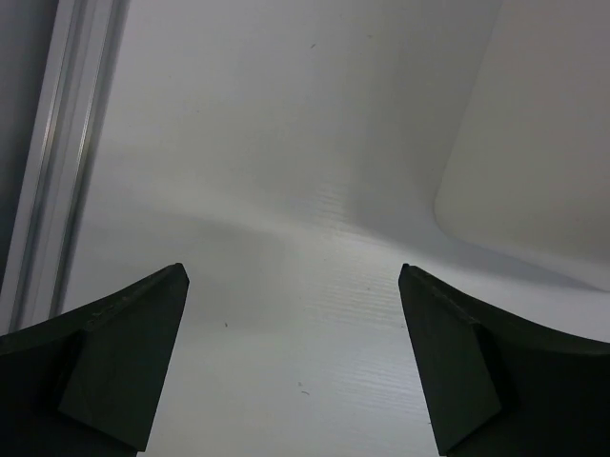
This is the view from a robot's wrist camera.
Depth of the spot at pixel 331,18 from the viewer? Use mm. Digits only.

257

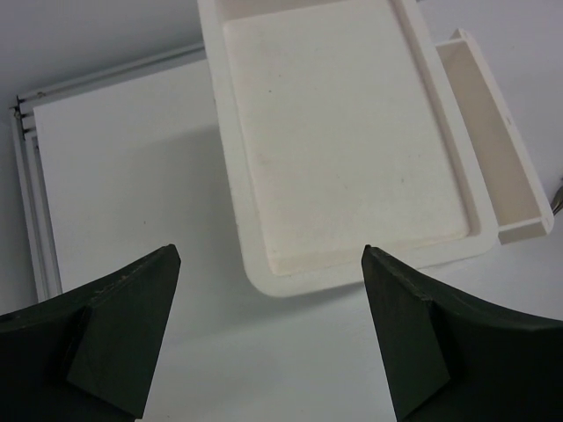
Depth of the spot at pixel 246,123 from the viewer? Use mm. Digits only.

291

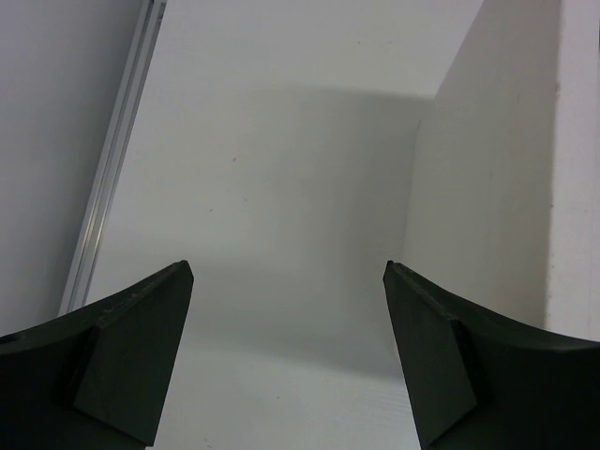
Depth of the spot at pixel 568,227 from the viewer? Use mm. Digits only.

114

